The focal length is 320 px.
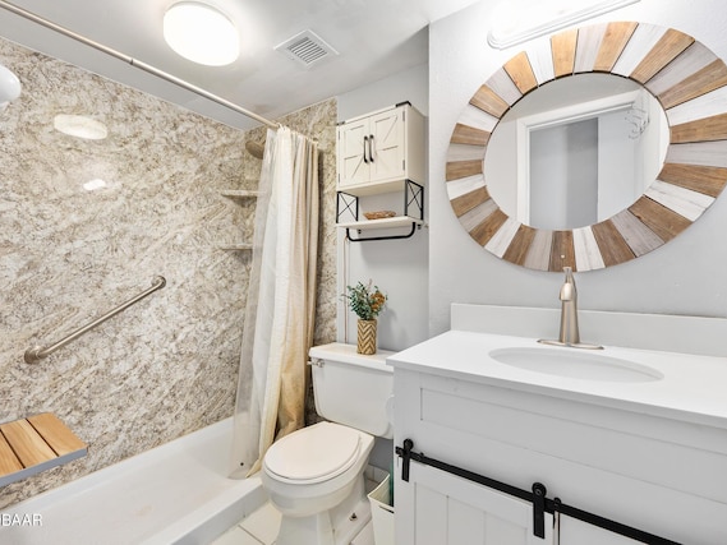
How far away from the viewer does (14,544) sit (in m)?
1.22

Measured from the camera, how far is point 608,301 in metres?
1.07

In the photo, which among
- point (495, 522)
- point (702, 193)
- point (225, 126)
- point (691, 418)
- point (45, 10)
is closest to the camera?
point (691, 418)

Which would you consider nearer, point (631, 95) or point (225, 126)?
point (631, 95)

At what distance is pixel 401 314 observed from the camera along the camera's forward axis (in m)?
1.70

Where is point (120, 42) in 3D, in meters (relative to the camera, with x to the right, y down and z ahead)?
(-1.12, -1.06, 1.45)

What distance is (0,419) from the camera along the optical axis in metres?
1.34

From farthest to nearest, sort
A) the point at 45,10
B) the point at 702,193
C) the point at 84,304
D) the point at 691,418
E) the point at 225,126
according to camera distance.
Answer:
the point at 225,126 → the point at 84,304 → the point at 45,10 → the point at 702,193 → the point at 691,418

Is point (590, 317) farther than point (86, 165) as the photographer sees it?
No

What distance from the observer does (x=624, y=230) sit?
1.05m

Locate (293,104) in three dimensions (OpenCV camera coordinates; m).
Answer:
(-0.44, -1.06, 2.01)

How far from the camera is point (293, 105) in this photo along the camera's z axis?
2.03 meters

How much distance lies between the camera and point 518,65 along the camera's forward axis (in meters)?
1.20

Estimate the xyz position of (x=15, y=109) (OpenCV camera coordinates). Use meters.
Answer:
(-1.57, -0.74, 1.38)

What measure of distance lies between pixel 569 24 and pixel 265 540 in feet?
7.41

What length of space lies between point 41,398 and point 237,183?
1637 mm

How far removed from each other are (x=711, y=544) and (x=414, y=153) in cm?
145

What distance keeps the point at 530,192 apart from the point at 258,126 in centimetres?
191

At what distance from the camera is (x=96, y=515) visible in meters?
1.41

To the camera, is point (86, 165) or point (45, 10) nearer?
point (45, 10)

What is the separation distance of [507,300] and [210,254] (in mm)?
1829

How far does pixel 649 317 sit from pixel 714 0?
91 cm

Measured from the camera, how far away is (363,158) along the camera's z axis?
1613 mm
